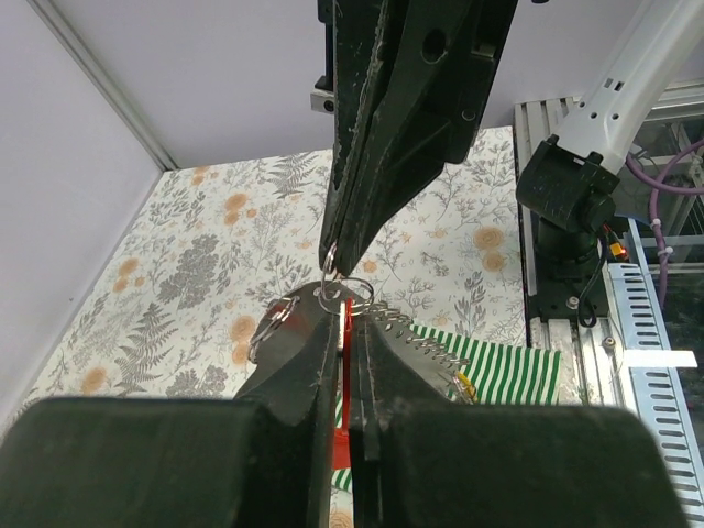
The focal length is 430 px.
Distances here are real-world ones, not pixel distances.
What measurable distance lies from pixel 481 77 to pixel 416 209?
1.561ft

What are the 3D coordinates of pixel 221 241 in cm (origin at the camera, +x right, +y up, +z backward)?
(-22.4, 4.7, -72.1)

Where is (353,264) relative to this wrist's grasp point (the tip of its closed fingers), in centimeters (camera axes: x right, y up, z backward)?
(0.3, 2.0, -0.8)

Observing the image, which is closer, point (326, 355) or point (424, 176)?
point (326, 355)

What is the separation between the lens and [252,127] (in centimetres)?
84.9

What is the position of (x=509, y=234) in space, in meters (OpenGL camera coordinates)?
(0.205, 0.046, -0.563)

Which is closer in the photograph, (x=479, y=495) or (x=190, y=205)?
(x=479, y=495)

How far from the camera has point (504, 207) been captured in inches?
23.34

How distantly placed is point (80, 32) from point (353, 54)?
2.775ft

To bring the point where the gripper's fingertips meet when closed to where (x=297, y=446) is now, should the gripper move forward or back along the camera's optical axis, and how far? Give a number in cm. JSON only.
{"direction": "back", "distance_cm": 10.3}

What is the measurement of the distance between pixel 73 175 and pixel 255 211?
13.19 inches

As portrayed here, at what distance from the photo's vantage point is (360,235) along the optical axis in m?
0.152

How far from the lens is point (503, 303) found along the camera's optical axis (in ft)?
1.656

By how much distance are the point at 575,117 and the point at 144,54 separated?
72.6cm

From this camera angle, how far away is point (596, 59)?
64.4cm

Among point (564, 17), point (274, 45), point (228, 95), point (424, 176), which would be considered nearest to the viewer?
point (424, 176)

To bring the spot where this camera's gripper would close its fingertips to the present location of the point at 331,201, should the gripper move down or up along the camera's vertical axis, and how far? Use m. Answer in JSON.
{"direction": "up", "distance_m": 0.042}

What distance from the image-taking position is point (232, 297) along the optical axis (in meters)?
0.636

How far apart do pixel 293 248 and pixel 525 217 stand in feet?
1.108

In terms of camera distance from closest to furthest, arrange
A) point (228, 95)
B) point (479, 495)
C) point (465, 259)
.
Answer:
point (479, 495) → point (465, 259) → point (228, 95)

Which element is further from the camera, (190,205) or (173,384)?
(190,205)

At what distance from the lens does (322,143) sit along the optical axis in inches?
33.65

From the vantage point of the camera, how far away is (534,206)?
1.451 ft

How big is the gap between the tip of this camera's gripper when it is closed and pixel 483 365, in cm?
35.1

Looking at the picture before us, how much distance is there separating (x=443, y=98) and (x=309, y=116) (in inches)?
27.08

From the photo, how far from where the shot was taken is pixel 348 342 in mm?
115

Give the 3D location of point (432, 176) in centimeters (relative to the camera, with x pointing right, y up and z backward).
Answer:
(3.5, 4.2, -19.1)
